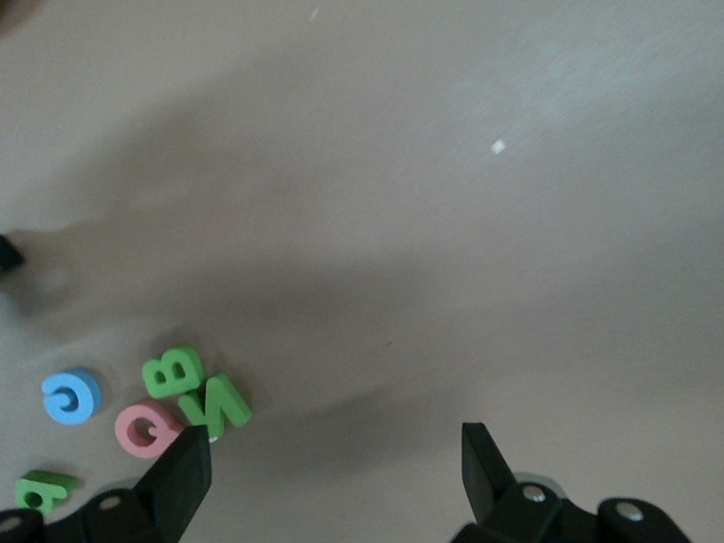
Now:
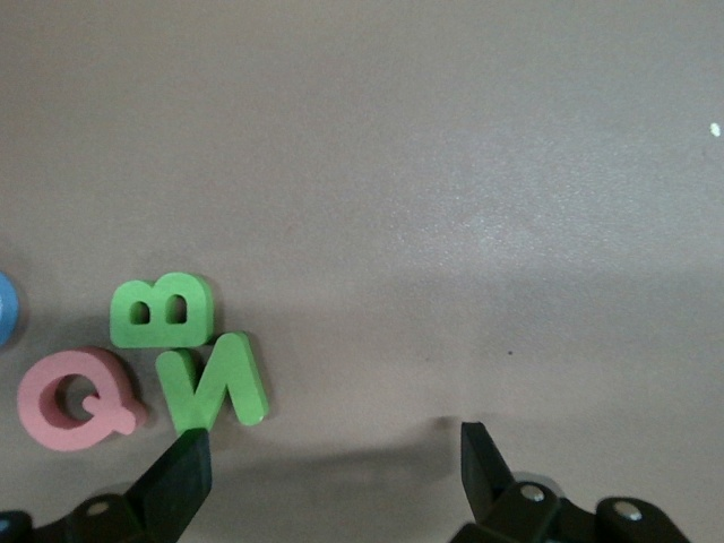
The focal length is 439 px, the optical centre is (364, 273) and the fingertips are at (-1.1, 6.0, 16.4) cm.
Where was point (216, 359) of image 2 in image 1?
[209, 393]
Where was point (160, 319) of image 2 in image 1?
[171, 378]
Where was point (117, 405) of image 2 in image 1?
[166, 429]
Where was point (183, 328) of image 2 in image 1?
[185, 380]
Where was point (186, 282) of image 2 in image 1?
[177, 354]
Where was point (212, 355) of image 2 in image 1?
[206, 391]
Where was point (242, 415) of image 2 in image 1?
[234, 421]
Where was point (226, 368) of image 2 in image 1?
[217, 397]
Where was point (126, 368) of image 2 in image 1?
[165, 407]
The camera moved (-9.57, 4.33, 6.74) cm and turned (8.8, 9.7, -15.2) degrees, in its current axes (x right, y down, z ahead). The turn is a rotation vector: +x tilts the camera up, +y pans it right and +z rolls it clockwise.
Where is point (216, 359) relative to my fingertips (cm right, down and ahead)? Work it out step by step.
Match in image 1: (209, 393)
Lens distortion: small
Corrected for the turn = (209, 393) rotated by (-8.8, -9.7, 15.2) degrees = (68, 420)
Shift in x = 68 - 216 = -148 px
Pixels from centre = 68 - 364 = -296 px
Depth = (focal length * move right - pixels from centre * move ahead) / shift = (439 * (-9.57) - (-296) * 6.74) / (-148) = (-4201.23 - (-1995.04)) / (-148) = -2206.19 / (-148) = 14.9 cm
Right of the camera = (x - centre x) * depth / focal length = (216 - 364) * 14.9 / 439 = -5.0 cm
Down from the camera = (y - centre y) * depth / focal length = (359 - 273) * 14.9 / 439 = 2.9 cm
Offset = (right, down, depth) - fingertips = (-5.0, 2.9, 14.9) - (-1.1, 6.0, 16.4) = (-3.9, -3.1, -1.5) cm
Is that point where the fingertips would close? no
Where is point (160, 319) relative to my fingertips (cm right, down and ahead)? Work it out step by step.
Match in image 1: (171, 378)
Lens distortion: small
Corrected for the turn = (171, 378) rotated by (-8.8, -9.7, 15.2) degrees = (29, 392)
Shift in x = 29 - 160 = -131 px
Pixels from centre = 29 - 364 = -335 px
Depth = (focal length * move right - pixels from centre * move ahead) / shift = (439 * (-9.57) - (-335) * 6.74) / (-131) = (-4201.23 - (-2257.9)) / (-131) = -1943.33 / (-131) = 14.8 cm
Right of the camera = (x - centre x) * depth / focal length = (160 - 364) * 14.8 / 439 = -6.9 cm
Down from the camera = (y - centre y) * depth / focal length = (319 - 273) * 14.8 / 439 = 1.6 cm
Offset = (right, down, depth) - fingertips = (-6.9, 1.6, 14.8) - (-1.1, 6.0, 16.4) = (-5.8, -4.4, -1.6) cm
Is that point where the fingertips would close? no
